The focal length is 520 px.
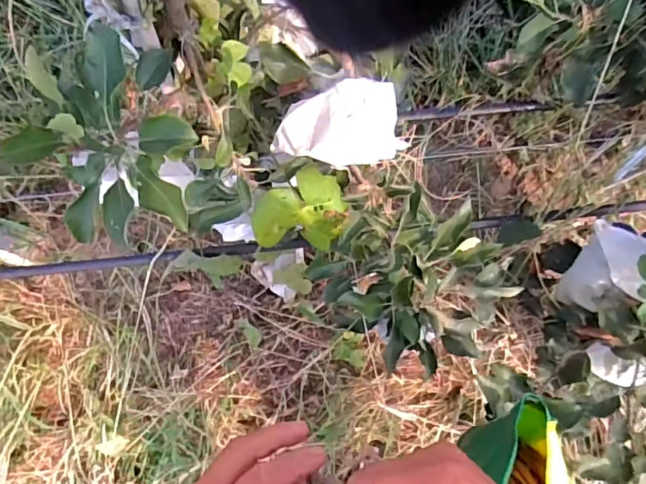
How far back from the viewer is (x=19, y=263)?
1075 millimetres

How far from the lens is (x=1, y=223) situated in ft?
3.251

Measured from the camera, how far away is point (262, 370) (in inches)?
44.45

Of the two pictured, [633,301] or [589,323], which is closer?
[633,301]

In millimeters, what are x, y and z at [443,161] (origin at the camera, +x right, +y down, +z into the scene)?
(267, -178, 1147)

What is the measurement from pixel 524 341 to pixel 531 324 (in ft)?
0.160

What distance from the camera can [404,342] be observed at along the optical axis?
595 mm

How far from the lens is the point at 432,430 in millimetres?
1114

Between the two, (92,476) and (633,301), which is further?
(92,476)

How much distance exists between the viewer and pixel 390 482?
241 mm

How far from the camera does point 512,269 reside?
0.896 metres

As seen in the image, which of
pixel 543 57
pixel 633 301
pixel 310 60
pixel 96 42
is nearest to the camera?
pixel 96 42

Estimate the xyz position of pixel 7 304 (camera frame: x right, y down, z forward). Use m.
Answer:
(-0.636, 0.126, 1.047)

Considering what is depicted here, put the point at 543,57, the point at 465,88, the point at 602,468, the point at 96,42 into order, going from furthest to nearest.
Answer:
the point at 465,88
the point at 543,57
the point at 602,468
the point at 96,42

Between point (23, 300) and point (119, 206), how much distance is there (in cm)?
86.8

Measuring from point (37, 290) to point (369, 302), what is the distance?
869 mm

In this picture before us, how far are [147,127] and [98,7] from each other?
0.096 metres

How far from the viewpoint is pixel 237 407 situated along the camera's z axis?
1125mm

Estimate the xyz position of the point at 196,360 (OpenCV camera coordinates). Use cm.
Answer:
(-27.8, 25.9, 113.8)

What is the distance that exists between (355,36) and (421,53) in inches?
6.39

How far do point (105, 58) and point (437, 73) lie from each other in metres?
0.986

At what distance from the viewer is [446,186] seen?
3.679 feet

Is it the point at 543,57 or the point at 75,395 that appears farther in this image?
the point at 75,395
